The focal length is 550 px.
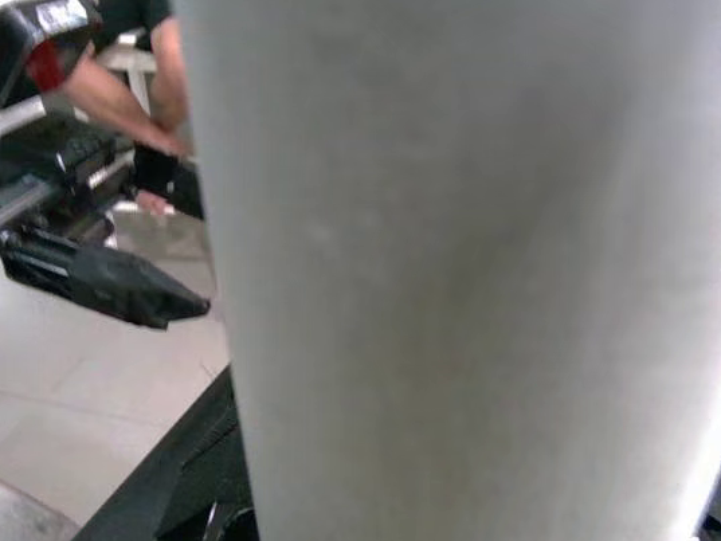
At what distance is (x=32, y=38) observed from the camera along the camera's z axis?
187mm

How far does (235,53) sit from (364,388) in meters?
0.032

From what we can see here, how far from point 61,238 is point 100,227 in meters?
0.021

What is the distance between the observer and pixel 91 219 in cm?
22.9

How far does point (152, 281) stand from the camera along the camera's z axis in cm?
21.0

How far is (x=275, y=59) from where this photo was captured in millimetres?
44

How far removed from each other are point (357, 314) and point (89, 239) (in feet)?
0.695

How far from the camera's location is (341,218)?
46 mm

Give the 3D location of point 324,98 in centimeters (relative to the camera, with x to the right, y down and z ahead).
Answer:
(-0.3, -1.4, 4.3)

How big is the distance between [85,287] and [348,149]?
197 millimetres

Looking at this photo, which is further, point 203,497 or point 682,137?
point 203,497

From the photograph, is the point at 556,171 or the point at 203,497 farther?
the point at 203,497

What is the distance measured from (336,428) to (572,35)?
0.040 meters

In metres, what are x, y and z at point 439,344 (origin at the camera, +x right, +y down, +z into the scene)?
(0.007, 0.007, 0.048)

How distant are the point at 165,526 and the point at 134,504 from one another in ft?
0.538

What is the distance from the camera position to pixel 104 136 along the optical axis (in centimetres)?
23.1

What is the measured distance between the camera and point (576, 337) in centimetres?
4.6

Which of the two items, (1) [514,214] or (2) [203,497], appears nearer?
(1) [514,214]

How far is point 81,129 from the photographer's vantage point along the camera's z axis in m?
0.229

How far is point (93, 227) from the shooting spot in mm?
228

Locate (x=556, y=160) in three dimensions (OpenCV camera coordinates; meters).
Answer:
(0.015, -0.008, 0.041)
